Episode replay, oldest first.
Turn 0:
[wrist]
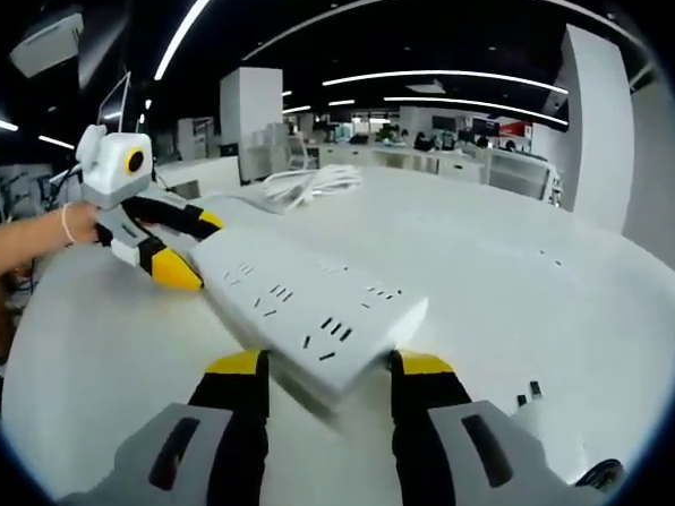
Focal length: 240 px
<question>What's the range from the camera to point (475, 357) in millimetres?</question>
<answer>around 135 millimeters</answer>
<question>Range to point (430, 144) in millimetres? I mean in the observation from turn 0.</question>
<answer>around 2612 millimeters</answer>
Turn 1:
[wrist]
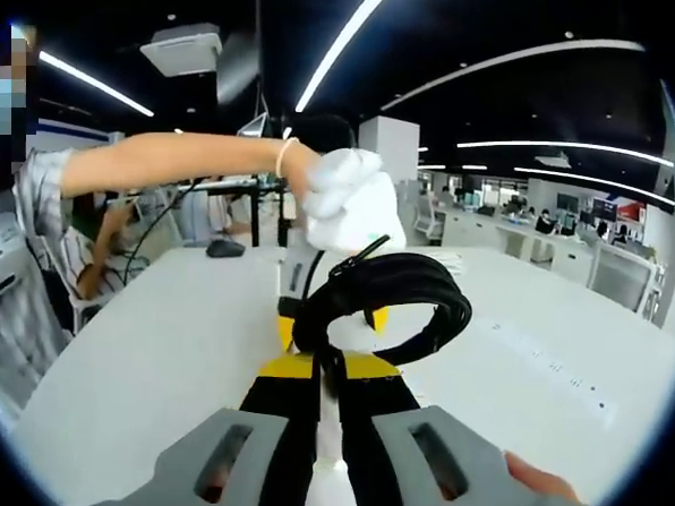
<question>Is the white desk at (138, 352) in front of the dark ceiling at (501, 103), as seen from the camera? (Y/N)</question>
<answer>Y</answer>
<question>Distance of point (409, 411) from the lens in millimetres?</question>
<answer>around 65 millimeters</answer>
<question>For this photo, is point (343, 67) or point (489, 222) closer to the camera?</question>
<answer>point (489, 222)</answer>
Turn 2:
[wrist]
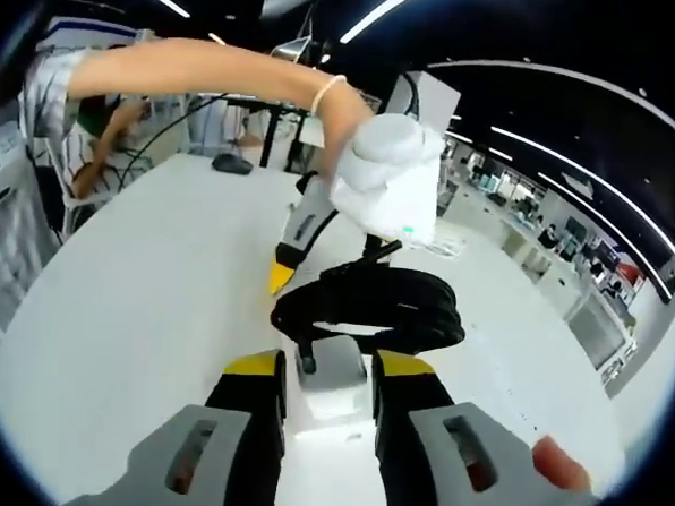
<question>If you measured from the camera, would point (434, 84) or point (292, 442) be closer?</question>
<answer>point (292, 442)</answer>
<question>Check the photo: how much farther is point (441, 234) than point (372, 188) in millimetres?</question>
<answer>around 356 millimeters</answer>
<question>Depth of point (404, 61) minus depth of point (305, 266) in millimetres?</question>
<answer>around 3420 millimeters</answer>
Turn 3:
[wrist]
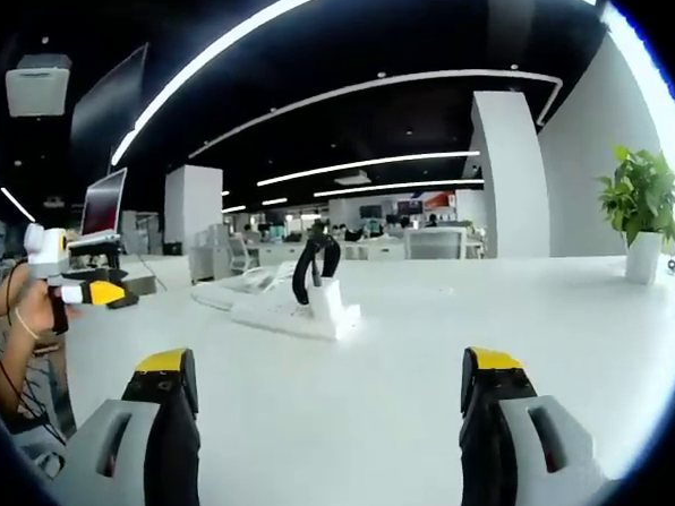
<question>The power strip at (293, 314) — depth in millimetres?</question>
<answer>around 350 millimeters</answer>
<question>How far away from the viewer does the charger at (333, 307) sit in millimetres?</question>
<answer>around 317 millimeters</answer>
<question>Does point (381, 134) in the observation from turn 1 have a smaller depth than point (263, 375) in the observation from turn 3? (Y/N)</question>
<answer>N</answer>
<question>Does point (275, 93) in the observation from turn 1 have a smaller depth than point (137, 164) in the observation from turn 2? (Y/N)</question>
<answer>N</answer>
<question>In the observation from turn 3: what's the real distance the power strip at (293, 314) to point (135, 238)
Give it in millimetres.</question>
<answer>around 6272 millimeters</answer>
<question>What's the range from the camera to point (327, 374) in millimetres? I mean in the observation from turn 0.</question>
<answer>around 103 millimeters</answer>
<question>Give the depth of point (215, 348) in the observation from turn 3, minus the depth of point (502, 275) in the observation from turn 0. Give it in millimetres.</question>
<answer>60 millimeters</answer>
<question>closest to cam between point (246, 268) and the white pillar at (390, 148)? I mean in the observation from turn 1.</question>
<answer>point (246, 268)</answer>
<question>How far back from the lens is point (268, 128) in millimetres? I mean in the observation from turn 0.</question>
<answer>around 3788 millimeters</answer>
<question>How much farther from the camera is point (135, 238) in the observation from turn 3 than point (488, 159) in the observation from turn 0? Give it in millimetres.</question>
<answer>3212 millimeters</answer>
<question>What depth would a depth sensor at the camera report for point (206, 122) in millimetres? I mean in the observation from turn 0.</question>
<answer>around 4461 millimeters</answer>
